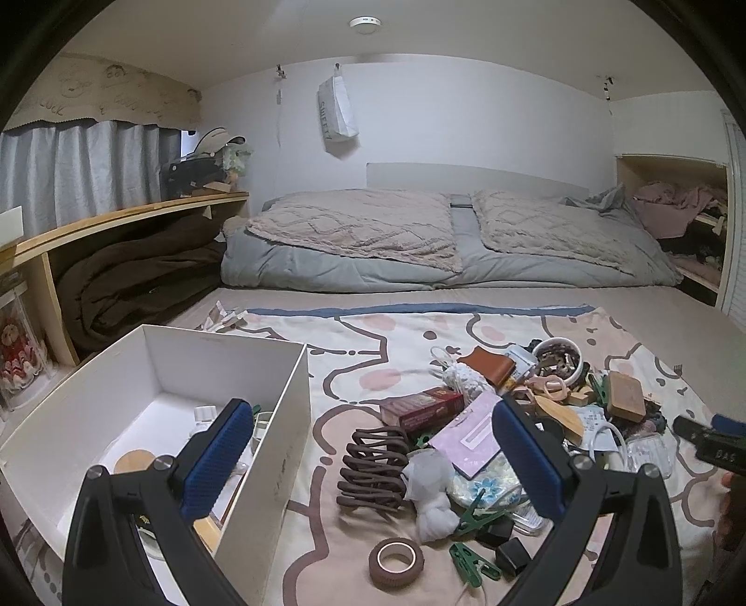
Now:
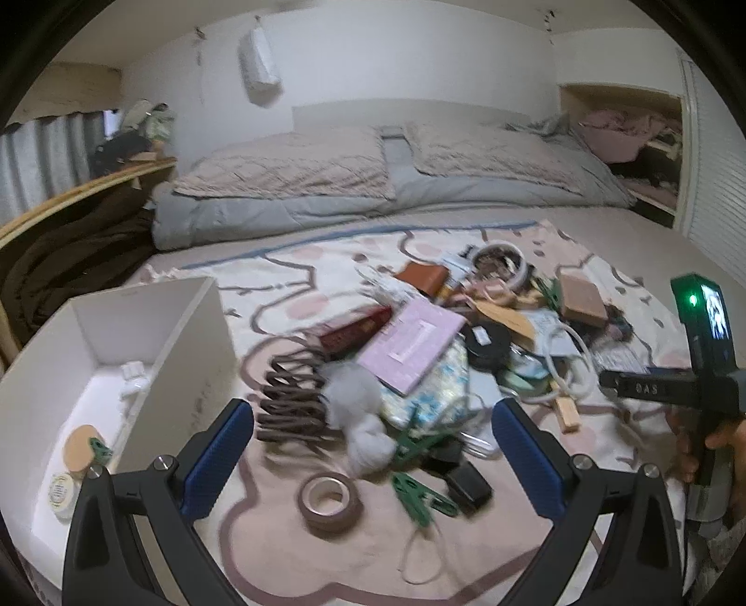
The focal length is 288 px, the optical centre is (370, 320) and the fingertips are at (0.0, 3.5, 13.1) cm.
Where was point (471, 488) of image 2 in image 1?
[515, 558]
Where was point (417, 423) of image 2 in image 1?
[479, 503]
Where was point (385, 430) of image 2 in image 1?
[450, 506]
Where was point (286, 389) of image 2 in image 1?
[366, 463]
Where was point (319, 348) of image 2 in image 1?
[398, 428]
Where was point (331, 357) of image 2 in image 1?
[408, 437]
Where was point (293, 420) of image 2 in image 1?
[374, 492]
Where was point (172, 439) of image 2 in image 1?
[263, 500]
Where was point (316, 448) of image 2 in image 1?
[386, 515]
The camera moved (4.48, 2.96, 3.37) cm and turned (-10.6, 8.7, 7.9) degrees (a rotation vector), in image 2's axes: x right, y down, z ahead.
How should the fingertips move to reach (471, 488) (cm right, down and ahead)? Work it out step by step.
Same point in image 1: (515, 558)
Lens distortion: too large to triangulate
Estimated depth: about 15.4 cm
Right of the camera: about 6.5 cm
Down from the camera: about 10.9 cm
From the fingertips = (right, down, depth) - fingertips = (6.5, 10.9, 15.4) - (0.0, 3.5, 13.1) = (6.5, 7.4, 2.3) cm
Between the fingers? no
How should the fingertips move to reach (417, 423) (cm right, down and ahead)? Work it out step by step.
Same point in image 1: (479, 503)
Lens distortion: too large to triangulate
Estimated depth: about 20.0 cm
Right of the camera: about 3.5 cm
Down from the camera: about 7.6 cm
From the fingertips = (right, down, depth) - fingertips = (3.5, 7.6, 20.0) - (0.0, 3.5, 13.1) = (3.5, 4.1, 6.9) cm
Between the fingers? no
